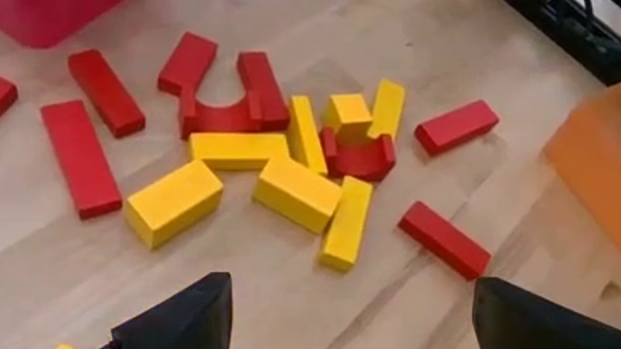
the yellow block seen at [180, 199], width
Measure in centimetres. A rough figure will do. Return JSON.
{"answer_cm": 4}
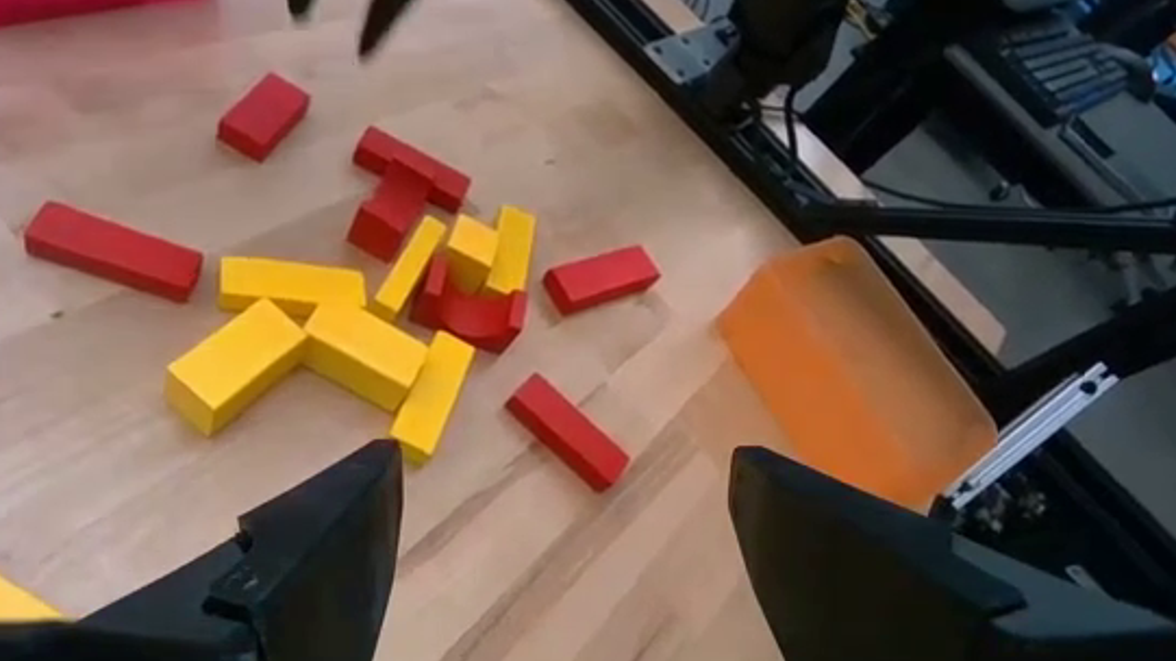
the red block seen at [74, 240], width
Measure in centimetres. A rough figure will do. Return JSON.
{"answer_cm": 3}
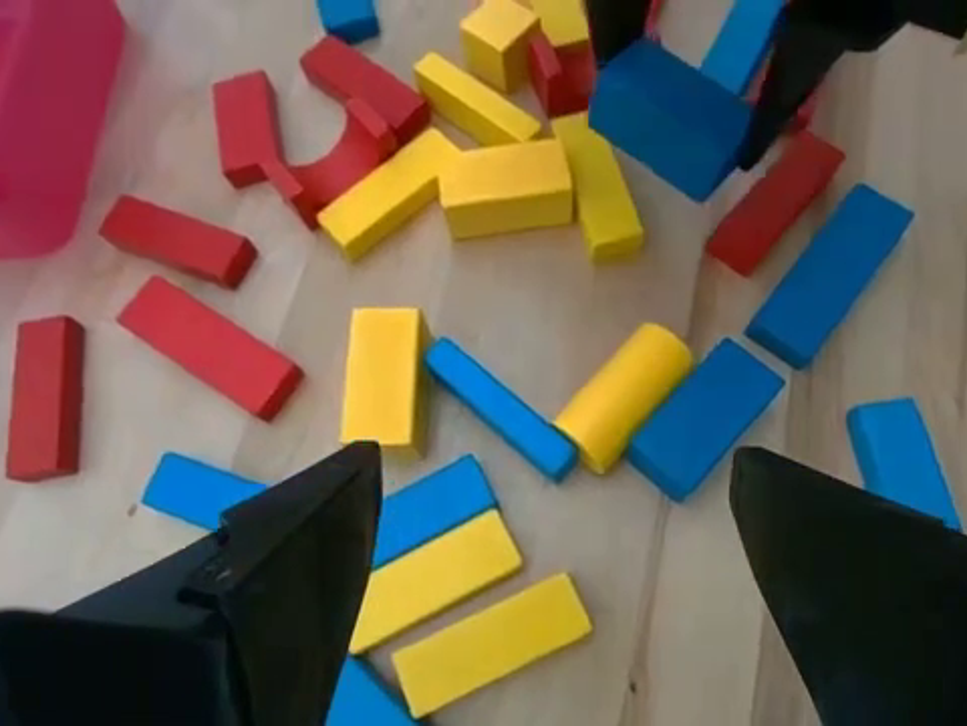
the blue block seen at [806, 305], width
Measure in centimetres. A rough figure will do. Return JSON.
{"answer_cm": 3}
